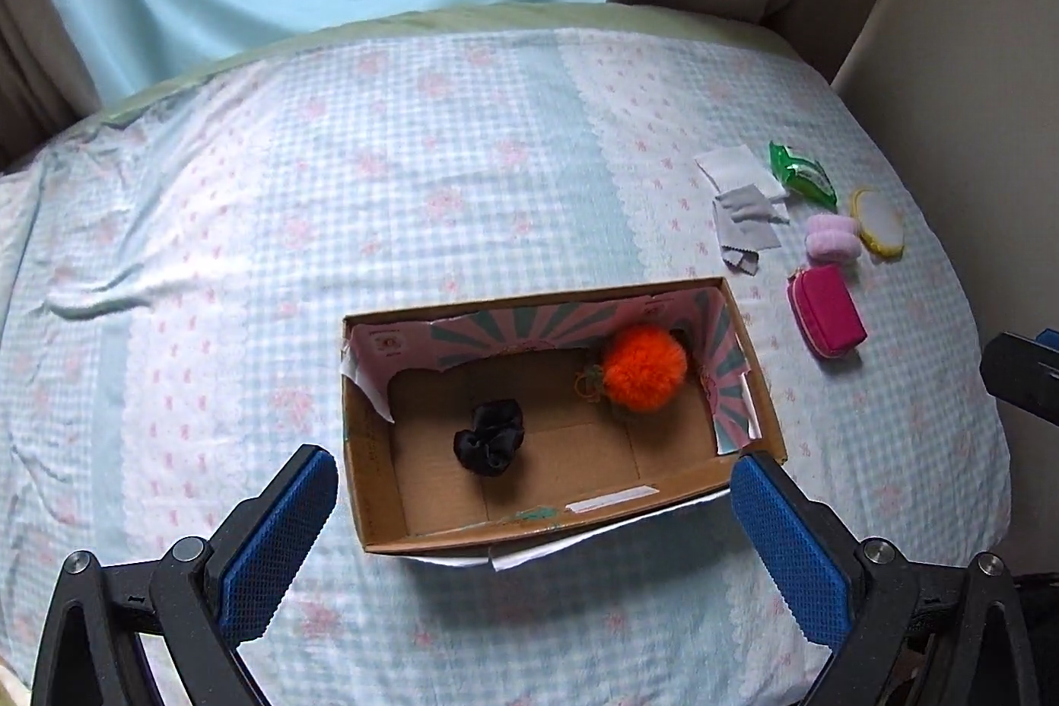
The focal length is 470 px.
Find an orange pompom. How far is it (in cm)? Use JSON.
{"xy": [643, 358], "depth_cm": 37.6}
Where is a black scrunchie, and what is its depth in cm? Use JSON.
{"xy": [487, 448], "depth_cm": 36.3}
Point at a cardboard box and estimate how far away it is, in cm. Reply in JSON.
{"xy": [588, 465], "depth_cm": 40.3}
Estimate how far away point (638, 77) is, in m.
0.619
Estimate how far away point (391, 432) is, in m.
0.395
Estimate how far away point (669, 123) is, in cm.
58.5
